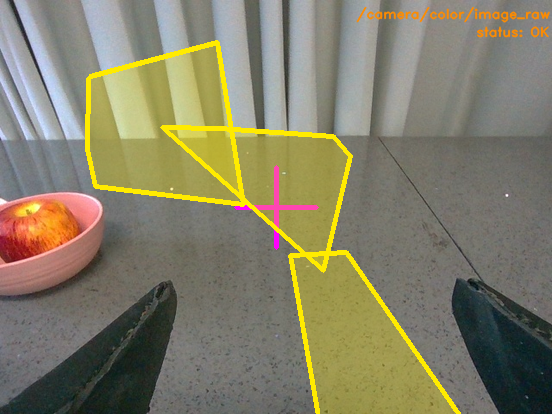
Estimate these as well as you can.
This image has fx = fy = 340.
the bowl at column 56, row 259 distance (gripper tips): 29 cm
